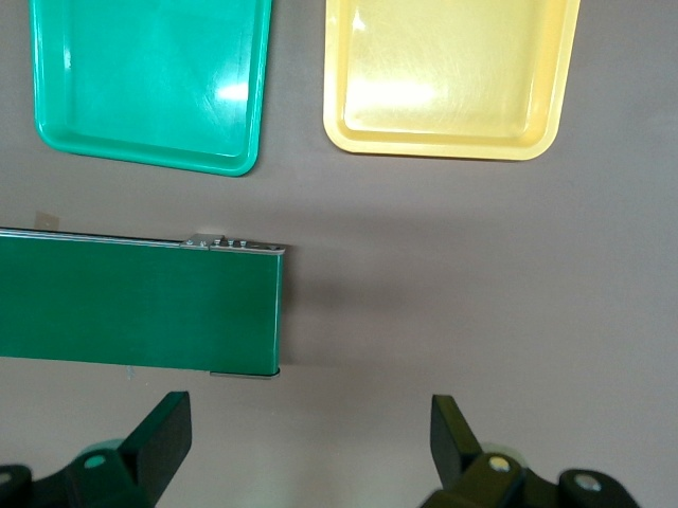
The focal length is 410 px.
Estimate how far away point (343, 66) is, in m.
0.461
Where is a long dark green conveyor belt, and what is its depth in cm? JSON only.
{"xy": [139, 312], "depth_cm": 46.7}
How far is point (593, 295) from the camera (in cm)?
53.6
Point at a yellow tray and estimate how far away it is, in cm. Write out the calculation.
Location: (451, 74)
Edges: (324, 80), (566, 80)
Span in the image = 566 − 324 = 242 px
True span ≈ 26.6 cm
Distance = focal length × true span ÷ span in the image = 410 × 26.6 ÷ 242 = 45.1 cm
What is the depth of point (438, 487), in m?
0.613
